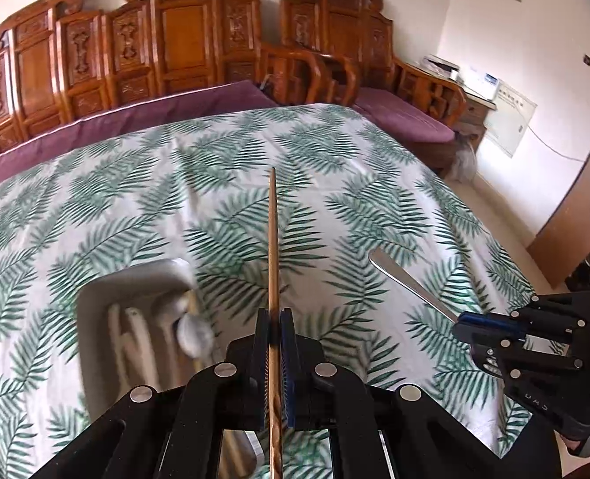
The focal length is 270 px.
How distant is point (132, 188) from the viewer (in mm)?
375

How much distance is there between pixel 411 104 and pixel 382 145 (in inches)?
38.40

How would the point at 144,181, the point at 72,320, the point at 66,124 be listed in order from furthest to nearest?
1. the point at 66,124
2. the point at 144,181
3. the point at 72,320

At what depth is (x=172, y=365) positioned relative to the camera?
0.215 m

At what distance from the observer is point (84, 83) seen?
2.451ft

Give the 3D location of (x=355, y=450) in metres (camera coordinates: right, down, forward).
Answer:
(0.015, 0.048, 0.048)

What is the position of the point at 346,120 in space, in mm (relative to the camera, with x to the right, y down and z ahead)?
(135, -306, 646)

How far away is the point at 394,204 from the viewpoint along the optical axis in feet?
1.411

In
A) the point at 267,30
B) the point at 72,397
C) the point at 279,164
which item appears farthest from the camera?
the point at 267,30

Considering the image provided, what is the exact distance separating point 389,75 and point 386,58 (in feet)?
0.374

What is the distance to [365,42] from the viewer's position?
1181 mm

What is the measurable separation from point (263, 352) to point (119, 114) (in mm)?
1122

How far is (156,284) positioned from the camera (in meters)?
0.248

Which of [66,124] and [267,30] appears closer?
[66,124]

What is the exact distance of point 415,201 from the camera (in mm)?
447

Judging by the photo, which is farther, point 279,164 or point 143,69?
point 143,69

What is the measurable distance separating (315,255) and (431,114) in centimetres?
129.1

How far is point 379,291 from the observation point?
31.2cm

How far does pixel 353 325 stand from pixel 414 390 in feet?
0.715

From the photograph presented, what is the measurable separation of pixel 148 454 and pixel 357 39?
1644 mm

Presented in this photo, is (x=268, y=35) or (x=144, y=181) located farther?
(x=268, y=35)

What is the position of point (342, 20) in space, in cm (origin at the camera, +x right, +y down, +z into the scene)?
(27.6, -114.5, 106.5)

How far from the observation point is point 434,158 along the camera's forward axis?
3.620ft
